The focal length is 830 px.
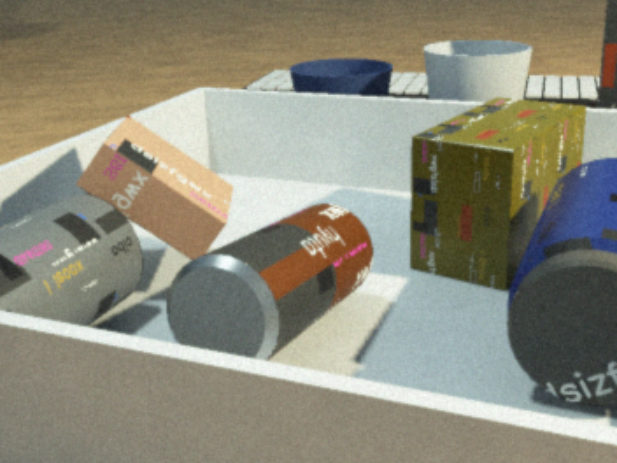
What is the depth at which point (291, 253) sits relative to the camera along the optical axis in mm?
369

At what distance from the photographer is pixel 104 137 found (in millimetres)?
563

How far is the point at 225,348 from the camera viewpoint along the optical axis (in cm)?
34.5

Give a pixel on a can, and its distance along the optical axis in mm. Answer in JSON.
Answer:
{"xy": [270, 283], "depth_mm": 340}

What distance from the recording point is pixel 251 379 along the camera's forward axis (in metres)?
0.26

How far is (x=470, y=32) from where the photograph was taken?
58.26 inches

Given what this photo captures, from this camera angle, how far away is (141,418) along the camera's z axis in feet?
0.93

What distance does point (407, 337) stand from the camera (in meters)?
0.43

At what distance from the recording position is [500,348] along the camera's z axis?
0.41 m
